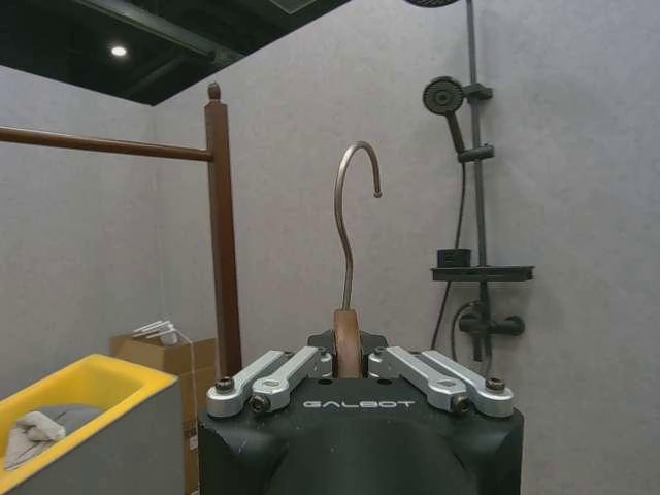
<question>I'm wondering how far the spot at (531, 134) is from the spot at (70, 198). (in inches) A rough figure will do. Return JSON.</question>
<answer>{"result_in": 81}</answer>
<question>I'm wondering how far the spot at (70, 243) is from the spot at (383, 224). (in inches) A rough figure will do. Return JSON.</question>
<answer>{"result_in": 61}</answer>
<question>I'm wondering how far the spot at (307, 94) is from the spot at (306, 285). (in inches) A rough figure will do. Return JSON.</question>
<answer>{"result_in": 33}</answer>
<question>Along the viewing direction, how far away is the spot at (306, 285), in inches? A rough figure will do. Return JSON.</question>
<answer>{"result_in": 70}</answer>
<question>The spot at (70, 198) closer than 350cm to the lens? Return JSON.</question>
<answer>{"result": true}</answer>
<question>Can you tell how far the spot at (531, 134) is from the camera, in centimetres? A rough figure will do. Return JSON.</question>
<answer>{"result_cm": 120}</answer>
